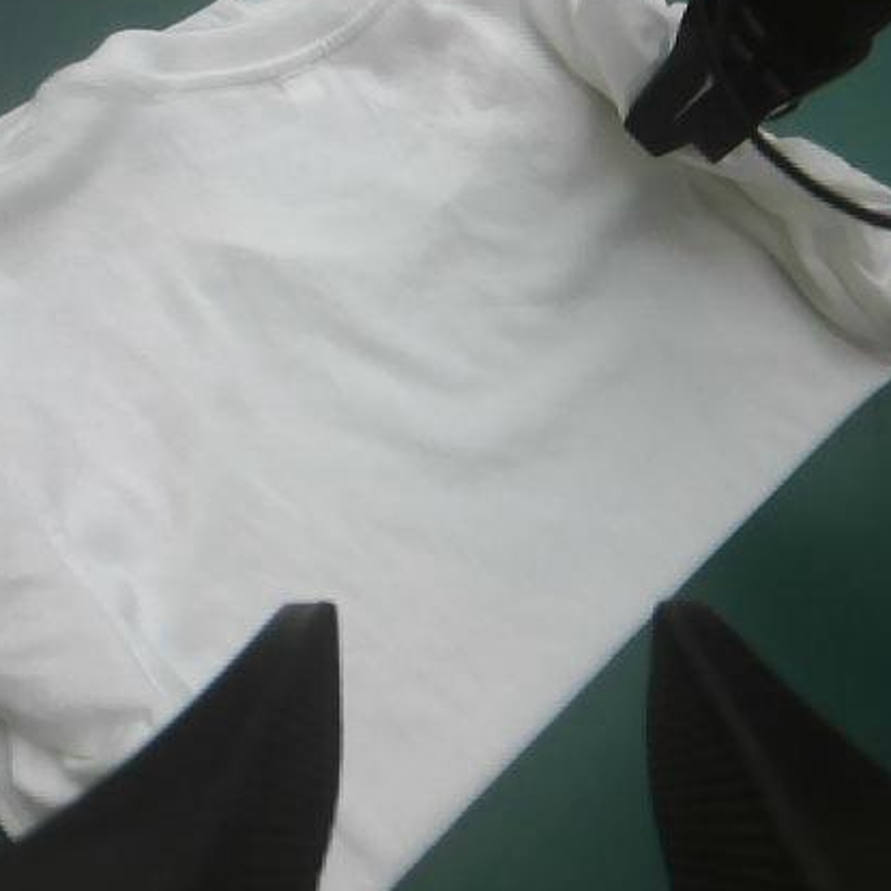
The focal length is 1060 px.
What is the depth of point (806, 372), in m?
0.470
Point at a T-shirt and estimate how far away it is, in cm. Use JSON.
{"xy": [318, 299], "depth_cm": 41.9}
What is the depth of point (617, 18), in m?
0.483
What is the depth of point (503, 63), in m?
0.480
